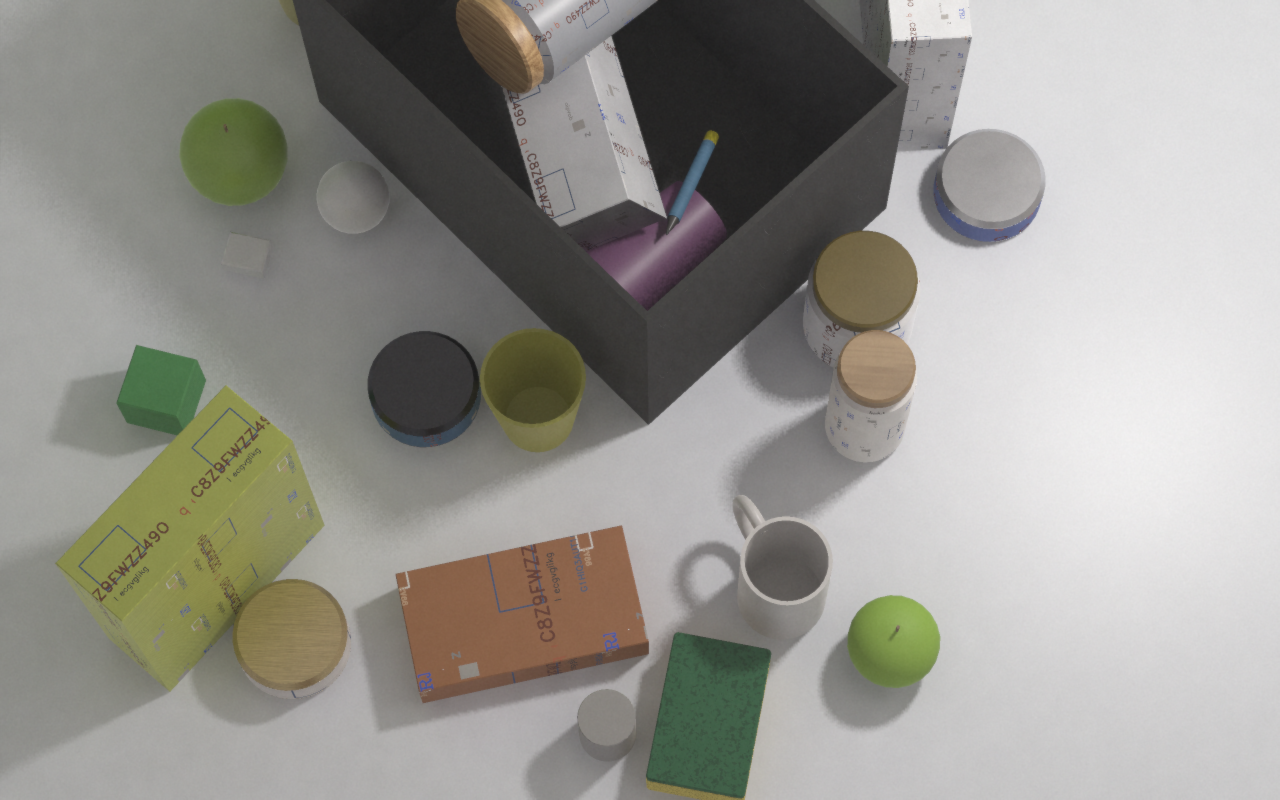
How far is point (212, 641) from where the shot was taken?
2128 millimetres

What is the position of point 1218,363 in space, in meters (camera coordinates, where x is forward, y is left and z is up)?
(2.206, -0.447, 0.028)

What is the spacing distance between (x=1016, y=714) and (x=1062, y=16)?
0.579m

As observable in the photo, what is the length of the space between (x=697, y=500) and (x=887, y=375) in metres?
0.199

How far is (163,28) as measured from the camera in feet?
7.577

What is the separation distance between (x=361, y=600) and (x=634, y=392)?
0.258 meters

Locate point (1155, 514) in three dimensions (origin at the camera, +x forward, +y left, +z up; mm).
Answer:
(2166, -391, -87)

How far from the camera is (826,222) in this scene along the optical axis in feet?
7.048

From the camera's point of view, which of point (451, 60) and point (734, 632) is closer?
point (734, 632)

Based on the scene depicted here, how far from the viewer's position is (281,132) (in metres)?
2.222

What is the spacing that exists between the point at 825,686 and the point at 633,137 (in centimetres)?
43.3

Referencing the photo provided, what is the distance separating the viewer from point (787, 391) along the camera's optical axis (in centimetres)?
220.1

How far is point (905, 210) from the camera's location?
2.251 metres

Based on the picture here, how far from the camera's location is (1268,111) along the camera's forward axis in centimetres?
227.7

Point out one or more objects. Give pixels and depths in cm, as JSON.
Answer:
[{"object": "cylinder", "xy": [607, 725], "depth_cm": 206.2}, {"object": "ball", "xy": [353, 197], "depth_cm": 219.9}]

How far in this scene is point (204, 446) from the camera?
6.485 ft

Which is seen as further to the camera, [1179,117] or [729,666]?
[1179,117]

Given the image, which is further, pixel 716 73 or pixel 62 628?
pixel 716 73
